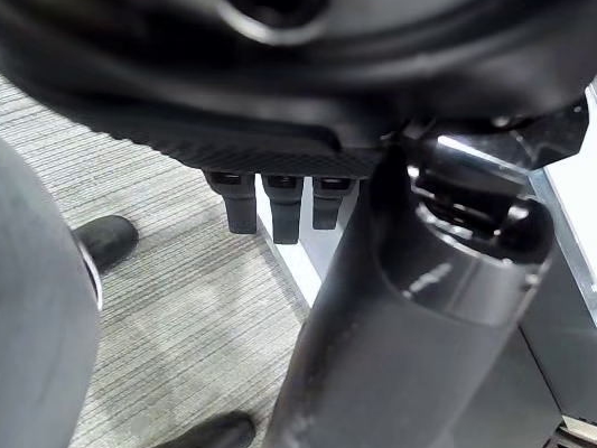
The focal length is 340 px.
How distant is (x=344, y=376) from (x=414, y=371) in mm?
15

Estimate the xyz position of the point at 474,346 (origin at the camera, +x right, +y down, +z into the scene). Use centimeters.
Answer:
(3.2, 2.3, 5.9)

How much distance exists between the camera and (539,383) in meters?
0.629

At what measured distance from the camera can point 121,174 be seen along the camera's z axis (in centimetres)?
57.0

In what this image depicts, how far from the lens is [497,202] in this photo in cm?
5.8

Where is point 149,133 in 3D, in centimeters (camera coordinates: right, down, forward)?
(-2.7, -1.6, 6.5)

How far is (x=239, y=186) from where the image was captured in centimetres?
12.4

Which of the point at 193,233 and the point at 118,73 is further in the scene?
the point at 193,233

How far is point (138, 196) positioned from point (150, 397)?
1.046 feet

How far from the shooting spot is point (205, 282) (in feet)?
1.940

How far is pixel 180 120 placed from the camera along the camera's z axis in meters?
0.060

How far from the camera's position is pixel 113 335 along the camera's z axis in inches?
21.31

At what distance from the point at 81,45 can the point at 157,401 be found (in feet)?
2.018

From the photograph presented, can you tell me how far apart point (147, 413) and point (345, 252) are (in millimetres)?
606

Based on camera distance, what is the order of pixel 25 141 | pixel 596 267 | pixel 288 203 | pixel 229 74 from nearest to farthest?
pixel 229 74 < pixel 288 203 < pixel 596 267 < pixel 25 141

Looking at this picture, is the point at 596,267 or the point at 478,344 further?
the point at 596,267

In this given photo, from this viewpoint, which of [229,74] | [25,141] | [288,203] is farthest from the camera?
[25,141]

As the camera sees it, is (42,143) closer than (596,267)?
No

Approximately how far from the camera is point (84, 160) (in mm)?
557

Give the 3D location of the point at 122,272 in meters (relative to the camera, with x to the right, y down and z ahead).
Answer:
(-0.275, 0.077, 0.556)

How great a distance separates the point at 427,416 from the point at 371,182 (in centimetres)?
5.0

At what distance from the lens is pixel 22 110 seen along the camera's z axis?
543 mm

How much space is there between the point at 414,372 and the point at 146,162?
0.601m
